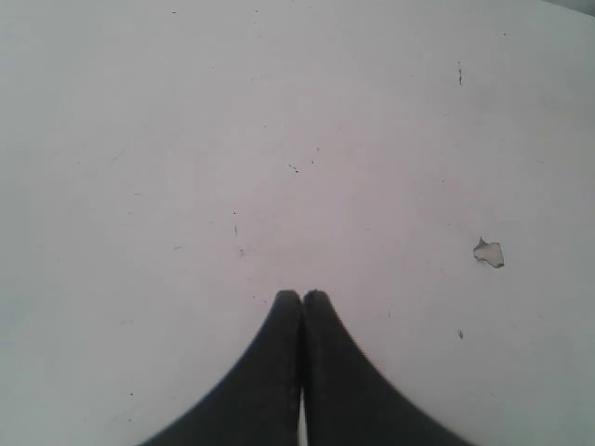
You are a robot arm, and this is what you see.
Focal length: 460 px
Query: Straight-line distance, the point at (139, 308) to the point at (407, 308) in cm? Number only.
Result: 14.8
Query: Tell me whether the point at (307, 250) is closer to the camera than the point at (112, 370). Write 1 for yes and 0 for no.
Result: 0
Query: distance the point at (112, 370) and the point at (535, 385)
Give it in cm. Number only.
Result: 21.9
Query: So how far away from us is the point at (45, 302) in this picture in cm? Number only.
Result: 22.8
